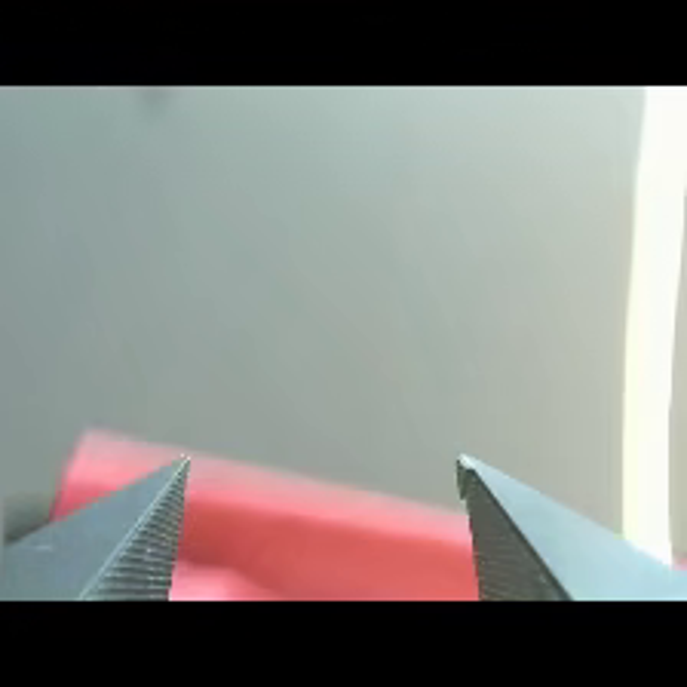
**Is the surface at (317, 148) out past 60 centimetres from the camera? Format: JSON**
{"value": false}

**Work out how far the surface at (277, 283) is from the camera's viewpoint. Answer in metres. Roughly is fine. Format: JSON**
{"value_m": 0.40}

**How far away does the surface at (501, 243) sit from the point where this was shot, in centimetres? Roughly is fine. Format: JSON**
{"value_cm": 45}

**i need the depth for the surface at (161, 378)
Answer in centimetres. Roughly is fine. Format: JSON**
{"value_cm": 37}

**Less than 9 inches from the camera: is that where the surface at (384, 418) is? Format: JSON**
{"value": false}

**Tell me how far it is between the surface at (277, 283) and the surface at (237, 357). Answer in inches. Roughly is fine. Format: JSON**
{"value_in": 2}

